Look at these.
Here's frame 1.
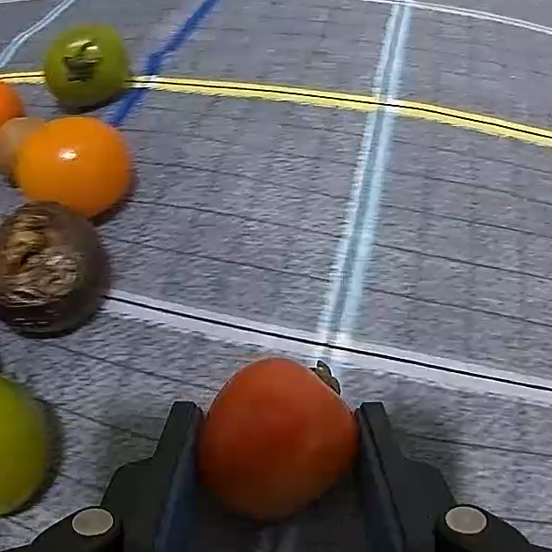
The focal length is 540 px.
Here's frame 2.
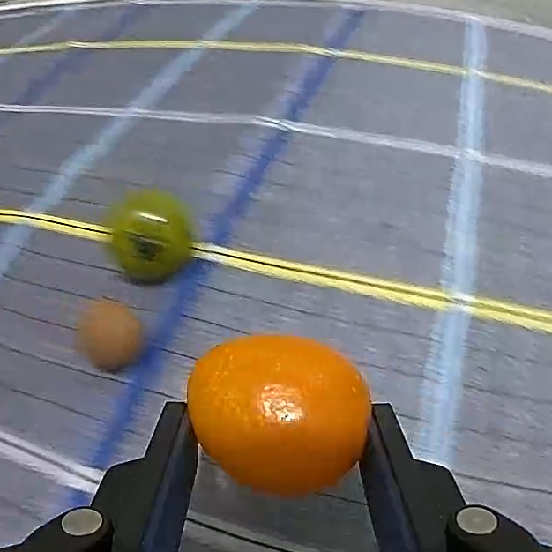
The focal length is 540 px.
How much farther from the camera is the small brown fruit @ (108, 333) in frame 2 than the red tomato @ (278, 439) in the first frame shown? 8.4 centimeters.
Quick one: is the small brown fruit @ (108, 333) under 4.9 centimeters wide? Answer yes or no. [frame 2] Yes.
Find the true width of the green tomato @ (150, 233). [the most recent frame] Approx. 3.5 centimeters.
